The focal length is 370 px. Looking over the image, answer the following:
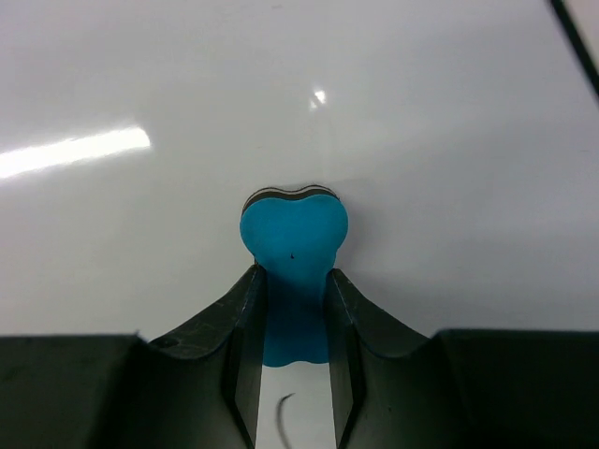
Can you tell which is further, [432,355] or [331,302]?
[331,302]

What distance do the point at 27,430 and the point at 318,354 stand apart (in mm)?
129

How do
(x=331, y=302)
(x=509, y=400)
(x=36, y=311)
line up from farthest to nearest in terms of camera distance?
(x=36, y=311), (x=331, y=302), (x=509, y=400)

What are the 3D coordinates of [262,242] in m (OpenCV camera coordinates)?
(-0.012, 0.007, 0.129)

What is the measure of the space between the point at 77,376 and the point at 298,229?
0.321 feet

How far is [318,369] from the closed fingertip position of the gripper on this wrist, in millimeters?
56

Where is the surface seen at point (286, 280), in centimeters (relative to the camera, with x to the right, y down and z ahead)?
(-0.4, 2.1, 13.5)

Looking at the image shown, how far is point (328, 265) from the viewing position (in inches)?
5.26

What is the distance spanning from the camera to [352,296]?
0.353 feet

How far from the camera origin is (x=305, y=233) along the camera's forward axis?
0.420 feet

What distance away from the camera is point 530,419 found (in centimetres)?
2.9

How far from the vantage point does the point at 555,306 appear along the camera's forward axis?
0.17 meters

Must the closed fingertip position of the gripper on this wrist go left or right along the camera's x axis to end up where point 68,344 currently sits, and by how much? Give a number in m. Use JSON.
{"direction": "left", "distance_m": 0.019}

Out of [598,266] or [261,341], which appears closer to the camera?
[261,341]

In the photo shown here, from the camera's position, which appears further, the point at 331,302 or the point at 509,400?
the point at 331,302

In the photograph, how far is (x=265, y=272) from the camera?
0.441ft

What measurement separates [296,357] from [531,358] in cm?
12.6

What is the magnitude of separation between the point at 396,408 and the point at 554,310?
162 millimetres

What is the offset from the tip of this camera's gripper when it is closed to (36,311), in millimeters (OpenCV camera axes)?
(-104, 18, 1)

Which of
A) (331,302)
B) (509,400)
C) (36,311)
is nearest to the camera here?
(509,400)

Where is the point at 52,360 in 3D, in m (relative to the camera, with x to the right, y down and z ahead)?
(-0.022, 0.012, 0.033)

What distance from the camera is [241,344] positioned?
0.08 meters

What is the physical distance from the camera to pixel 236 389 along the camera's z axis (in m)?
0.07

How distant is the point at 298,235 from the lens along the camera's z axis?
12.8 centimetres

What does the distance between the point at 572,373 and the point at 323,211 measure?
9.7 centimetres
